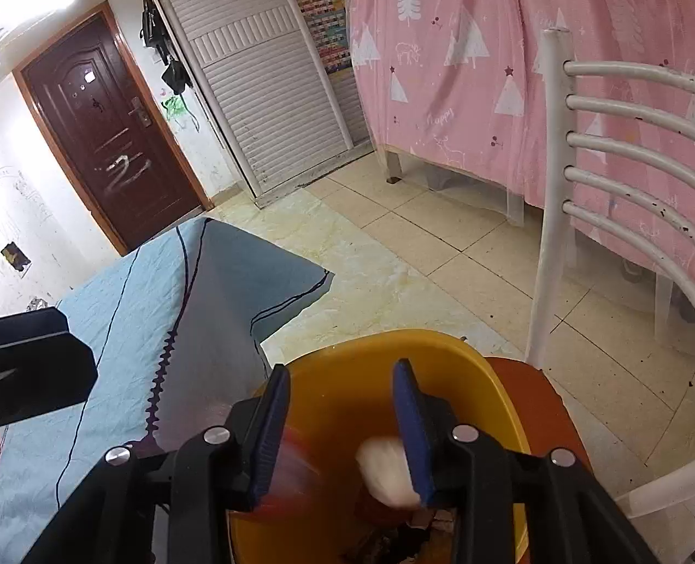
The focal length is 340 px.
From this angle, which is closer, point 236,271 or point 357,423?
point 357,423

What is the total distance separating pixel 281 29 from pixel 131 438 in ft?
7.350

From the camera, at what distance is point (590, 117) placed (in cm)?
66.2

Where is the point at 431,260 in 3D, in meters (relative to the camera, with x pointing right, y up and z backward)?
(0.335, 0.087, -1.302)

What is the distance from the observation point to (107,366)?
189mm

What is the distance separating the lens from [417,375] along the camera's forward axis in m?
0.286

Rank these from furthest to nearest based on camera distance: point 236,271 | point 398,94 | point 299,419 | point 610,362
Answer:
point 398,94
point 610,362
point 236,271
point 299,419

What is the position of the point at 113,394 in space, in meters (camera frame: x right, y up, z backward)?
(-0.147, -0.070, -0.165)

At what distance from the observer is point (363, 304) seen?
1.245 metres

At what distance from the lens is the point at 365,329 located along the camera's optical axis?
115.2 centimetres

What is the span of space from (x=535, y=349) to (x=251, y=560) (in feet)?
1.438

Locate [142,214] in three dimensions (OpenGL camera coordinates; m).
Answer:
(-1.661, 0.558, -2.328)

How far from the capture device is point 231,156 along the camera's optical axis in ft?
6.329

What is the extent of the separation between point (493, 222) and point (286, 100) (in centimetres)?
146.2

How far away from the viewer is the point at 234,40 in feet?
5.009

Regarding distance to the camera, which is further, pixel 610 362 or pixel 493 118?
pixel 493 118

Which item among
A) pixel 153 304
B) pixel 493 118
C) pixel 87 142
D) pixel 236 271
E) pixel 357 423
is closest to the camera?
pixel 153 304

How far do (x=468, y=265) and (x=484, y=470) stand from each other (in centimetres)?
123.3

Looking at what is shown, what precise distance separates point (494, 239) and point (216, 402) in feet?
4.237

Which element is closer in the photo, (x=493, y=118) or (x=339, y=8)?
(x=493, y=118)

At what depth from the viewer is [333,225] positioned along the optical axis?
1.723 m

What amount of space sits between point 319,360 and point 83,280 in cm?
263.2

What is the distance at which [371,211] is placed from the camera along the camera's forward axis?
5.577ft
